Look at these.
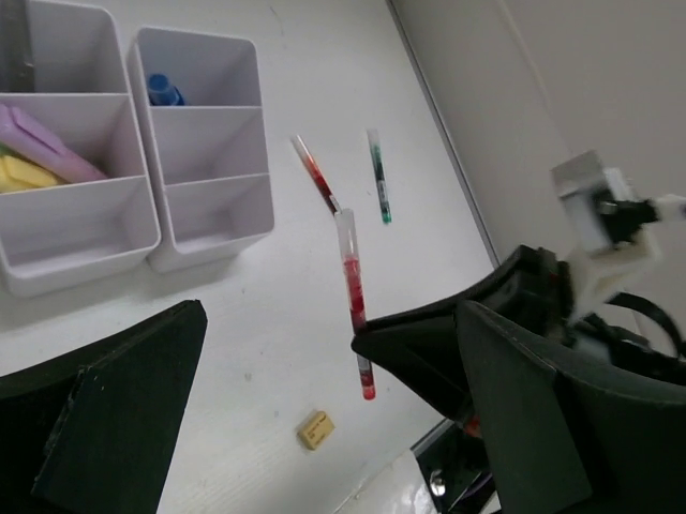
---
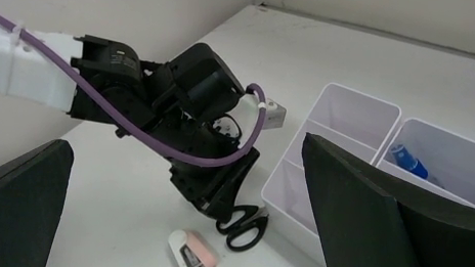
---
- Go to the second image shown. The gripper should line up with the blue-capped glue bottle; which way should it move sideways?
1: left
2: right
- 2
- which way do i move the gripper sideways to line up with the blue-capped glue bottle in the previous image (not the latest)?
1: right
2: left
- 2
